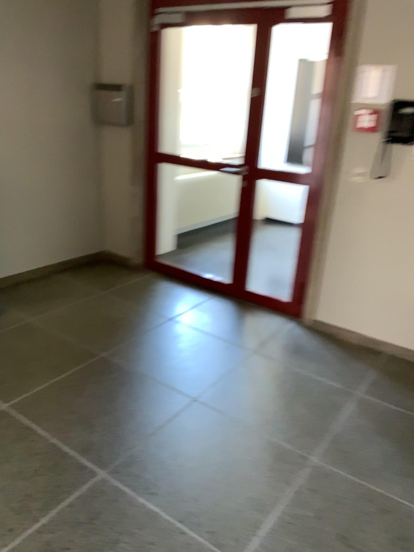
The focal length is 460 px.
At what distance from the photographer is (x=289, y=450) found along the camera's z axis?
7.21 feet

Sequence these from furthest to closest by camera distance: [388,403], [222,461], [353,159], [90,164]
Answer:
[90,164]
[353,159]
[388,403]
[222,461]

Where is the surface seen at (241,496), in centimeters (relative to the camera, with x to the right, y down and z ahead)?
(15, 94, 192)

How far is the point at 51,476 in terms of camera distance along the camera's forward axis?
76.8 inches

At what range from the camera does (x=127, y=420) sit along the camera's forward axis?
2316 mm

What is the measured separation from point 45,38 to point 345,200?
2595 mm

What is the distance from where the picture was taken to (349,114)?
300 cm

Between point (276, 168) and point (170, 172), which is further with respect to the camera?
point (170, 172)

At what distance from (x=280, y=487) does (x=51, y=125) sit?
10.6ft

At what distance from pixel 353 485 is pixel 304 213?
1848mm

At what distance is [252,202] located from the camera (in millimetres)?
3602

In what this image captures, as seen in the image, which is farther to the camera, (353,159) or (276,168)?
(276,168)

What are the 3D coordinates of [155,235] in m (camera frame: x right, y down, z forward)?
(-0.51, -0.35, 4.61)

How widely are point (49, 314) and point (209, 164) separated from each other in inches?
67.8

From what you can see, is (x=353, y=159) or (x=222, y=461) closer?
(x=222, y=461)

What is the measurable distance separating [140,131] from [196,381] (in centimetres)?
243

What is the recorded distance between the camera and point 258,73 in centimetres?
330

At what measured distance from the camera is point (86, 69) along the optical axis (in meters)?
3.99

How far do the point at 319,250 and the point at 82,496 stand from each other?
2.24 m

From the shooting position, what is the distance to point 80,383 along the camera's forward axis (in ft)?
8.47

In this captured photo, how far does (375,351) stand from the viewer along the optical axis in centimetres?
312

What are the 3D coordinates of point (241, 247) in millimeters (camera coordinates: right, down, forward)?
(282, -176, 3693)

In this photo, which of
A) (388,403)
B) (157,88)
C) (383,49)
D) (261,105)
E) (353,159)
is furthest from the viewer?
(157,88)
